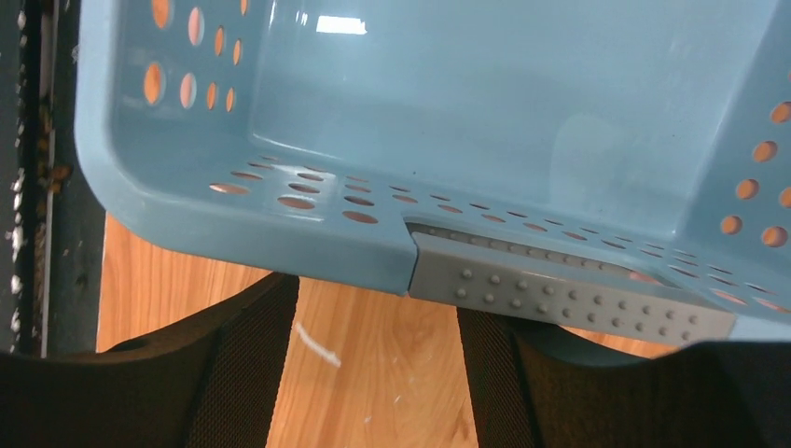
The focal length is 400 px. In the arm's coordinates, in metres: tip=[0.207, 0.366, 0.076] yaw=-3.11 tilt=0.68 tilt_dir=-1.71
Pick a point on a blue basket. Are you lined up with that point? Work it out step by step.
Blue basket: pixel (498, 158)
Where the gripper would land if lowered straight down: (368, 247)
Gap right in the picture ≈ 0.058 m
Gap up in the picture ≈ 0.041 m
Picture right, in the arm's axes = (cos(yaw), sin(yaw)) = (cos(-3.11), sin(-3.11)) = (-1.000, -0.032)
Picture up, in the arm's axes = (-sin(yaw), cos(yaw)) = (0.032, -1.000)
Move = gap right × picture right + gap up × picture up = 0.058 × (-1.000, -0.032) + 0.041 × (0.032, -1.000) = (-0.057, -0.043) m
Target = tip + move = (0.207, 0.366) + (-0.057, -0.043) = (0.150, 0.323) m
Length of the move = √((-0.057)² + (-0.043)²) = 0.071 m
Lined up (within 0.02 m)? 0.071 ≥ 0.02, so no
